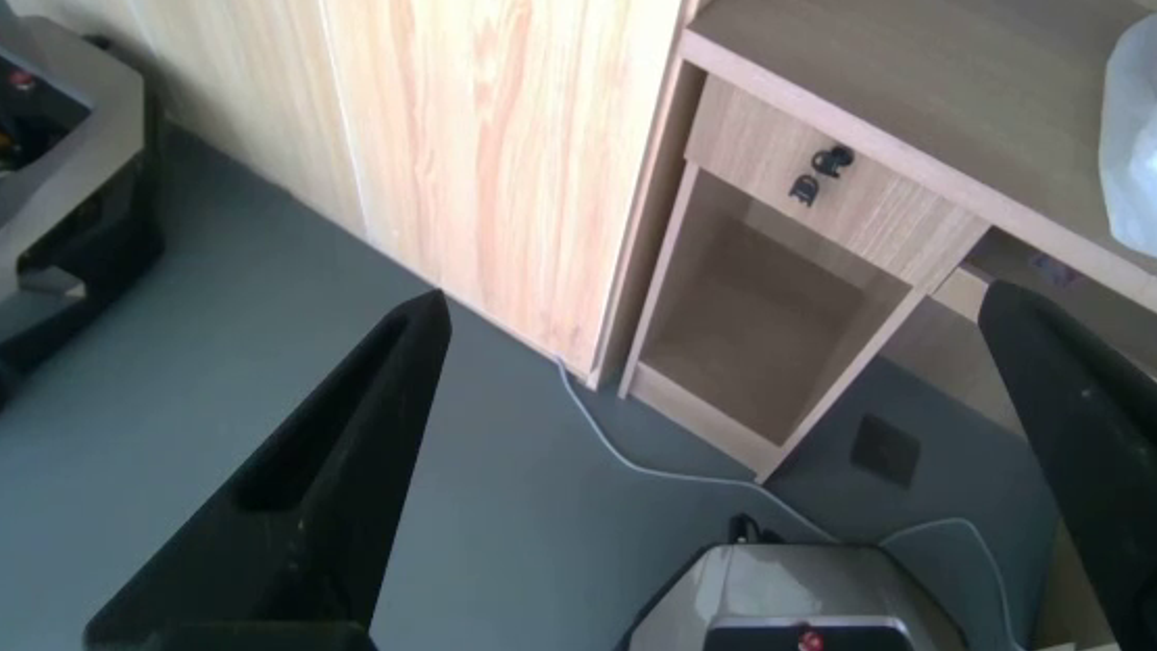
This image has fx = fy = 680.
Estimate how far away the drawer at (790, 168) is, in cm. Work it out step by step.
Physical span ≈ 27.0 cm
Endpoints: (697, 118), (962, 260)
Apparent span = sqrt((962 - 697)^2 + (260 - 118)^2) = 301 px
Depth = focal length * physical span / apparent span = 680 * 27.0 / 301 = 61.0 cm
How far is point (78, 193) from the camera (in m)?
0.910
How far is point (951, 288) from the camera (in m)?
0.629
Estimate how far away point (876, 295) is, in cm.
83.2
